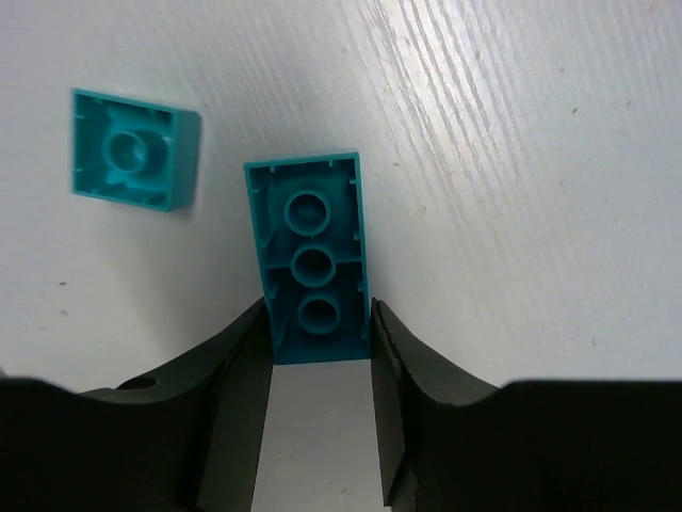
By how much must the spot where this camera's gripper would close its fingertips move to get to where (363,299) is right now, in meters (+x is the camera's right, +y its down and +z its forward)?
(0.013, -0.005, -0.023)

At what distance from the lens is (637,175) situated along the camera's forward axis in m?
0.143

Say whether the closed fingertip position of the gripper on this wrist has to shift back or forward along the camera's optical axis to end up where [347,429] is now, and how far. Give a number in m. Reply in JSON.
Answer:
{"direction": "forward", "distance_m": 0.028}

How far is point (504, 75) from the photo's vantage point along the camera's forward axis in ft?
0.441

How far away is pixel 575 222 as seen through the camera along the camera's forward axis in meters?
0.148

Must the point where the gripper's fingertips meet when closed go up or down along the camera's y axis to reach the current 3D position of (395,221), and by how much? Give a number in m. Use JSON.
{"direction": "up", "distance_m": 0.031}

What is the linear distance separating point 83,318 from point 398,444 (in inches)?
5.71

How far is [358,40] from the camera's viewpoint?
0.132m

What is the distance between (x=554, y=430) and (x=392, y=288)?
0.126 meters

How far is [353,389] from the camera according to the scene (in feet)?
0.561

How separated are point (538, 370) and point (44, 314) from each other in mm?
199

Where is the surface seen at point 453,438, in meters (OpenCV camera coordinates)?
(0.013, 0.021, 0.049)

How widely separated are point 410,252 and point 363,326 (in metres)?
0.037

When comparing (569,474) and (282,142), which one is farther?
(282,142)

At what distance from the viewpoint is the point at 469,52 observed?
0.133 meters

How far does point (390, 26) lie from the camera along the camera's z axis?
13.1 centimetres

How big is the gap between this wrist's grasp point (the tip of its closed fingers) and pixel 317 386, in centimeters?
4.1

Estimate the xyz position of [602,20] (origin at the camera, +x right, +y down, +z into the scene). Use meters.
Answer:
(0.082, -0.075, 0.129)

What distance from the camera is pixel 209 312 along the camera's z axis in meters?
0.162

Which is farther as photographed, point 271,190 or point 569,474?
point 271,190

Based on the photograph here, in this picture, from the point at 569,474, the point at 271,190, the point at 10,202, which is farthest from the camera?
the point at 10,202

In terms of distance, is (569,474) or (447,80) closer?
(569,474)

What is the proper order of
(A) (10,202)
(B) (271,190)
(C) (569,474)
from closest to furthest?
(C) (569,474) → (B) (271,190) → (A) (10,202)

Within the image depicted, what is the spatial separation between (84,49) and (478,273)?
0.155 m

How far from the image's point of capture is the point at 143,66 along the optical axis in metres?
0.136

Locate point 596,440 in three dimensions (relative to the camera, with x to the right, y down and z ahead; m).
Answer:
(0.019, 0.013, 0.031)

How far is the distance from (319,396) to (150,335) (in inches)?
2.85
